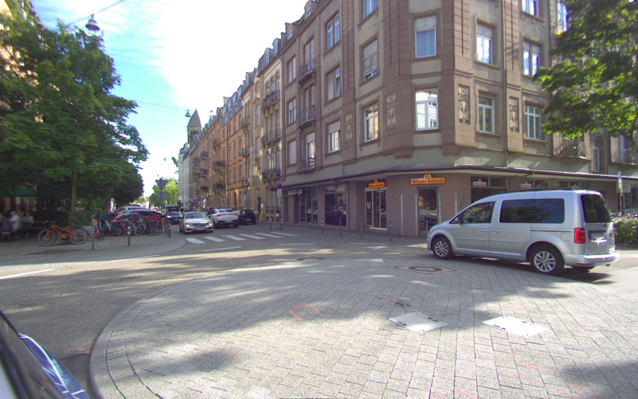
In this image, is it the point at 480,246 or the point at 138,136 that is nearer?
the point at 480,246

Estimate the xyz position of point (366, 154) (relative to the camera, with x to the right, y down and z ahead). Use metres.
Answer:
(3.02, -2.49, 19.10)

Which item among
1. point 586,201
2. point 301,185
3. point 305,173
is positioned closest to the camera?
point 586,201

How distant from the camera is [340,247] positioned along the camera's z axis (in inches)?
487

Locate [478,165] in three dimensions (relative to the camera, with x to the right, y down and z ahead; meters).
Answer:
(7.17, -1.38, 14.51)

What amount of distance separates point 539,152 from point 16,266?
23683 millimetres

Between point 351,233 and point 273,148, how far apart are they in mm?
17140

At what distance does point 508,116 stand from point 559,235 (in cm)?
1292

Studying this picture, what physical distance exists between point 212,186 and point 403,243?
5171cm

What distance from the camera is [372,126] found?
62.4 ft

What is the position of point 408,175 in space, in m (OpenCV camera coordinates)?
(4.61, -1.10, 16.22)

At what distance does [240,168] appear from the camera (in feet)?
145

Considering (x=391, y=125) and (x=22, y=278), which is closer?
(x=22, y=278)

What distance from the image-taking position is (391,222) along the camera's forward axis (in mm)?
16975

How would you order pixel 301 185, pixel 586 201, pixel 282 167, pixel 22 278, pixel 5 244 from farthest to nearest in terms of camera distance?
pixel 282 167
pixel 301 185
pixel 5 244
pixel 22 278
pixel 586 201

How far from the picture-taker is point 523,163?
1820 centimetres

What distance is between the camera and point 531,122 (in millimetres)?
19680

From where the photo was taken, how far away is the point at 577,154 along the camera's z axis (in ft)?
65.5

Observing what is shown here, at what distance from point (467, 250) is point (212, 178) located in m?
56.5

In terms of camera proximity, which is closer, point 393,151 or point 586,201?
point 586,201

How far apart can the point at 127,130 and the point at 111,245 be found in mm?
5481

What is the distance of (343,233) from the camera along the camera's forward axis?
18.3 meters

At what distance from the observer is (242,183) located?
40309 millimetres
